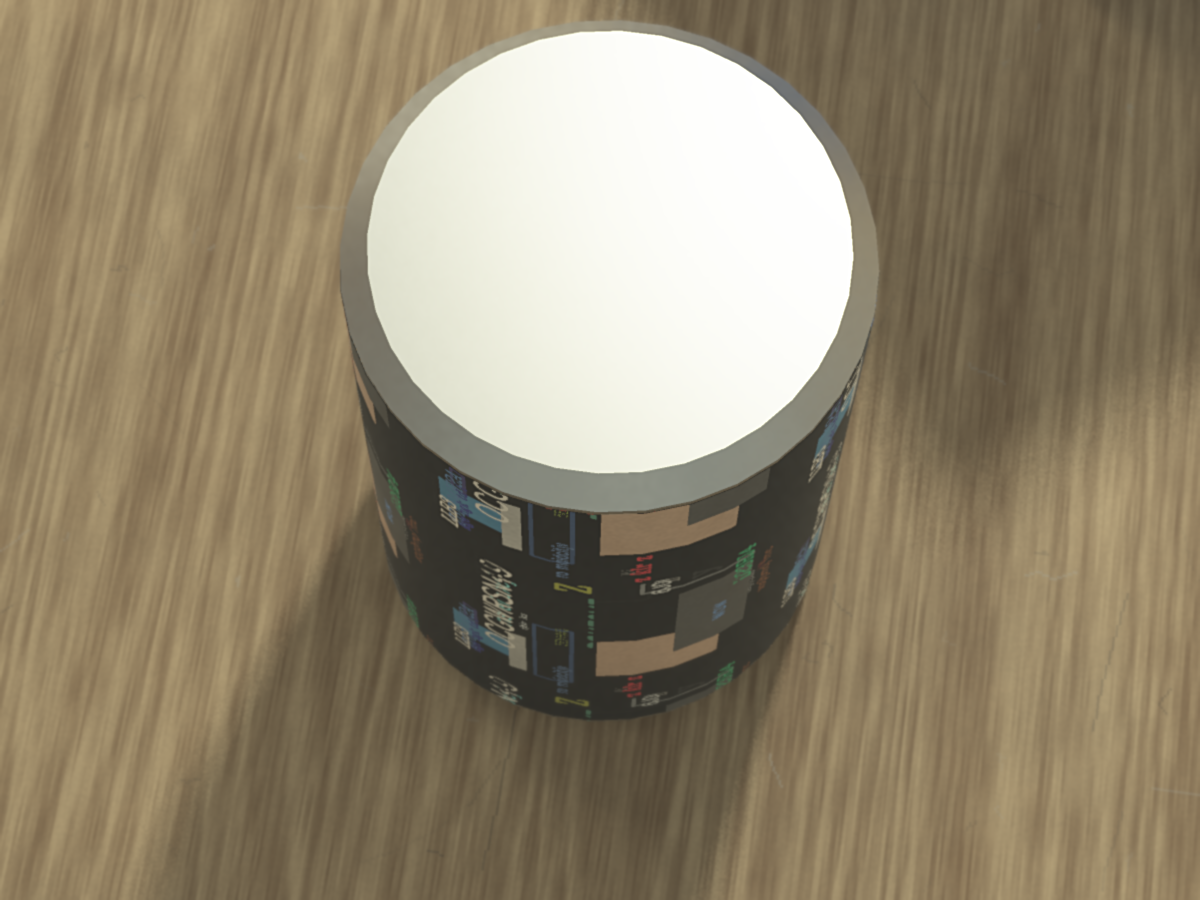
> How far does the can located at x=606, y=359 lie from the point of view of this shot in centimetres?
40.3 cm.
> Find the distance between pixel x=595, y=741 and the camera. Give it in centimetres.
49.8 cm.
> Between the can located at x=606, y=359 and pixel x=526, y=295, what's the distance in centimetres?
1.4 cm.
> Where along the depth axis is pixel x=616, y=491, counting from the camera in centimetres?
39.9 cm.
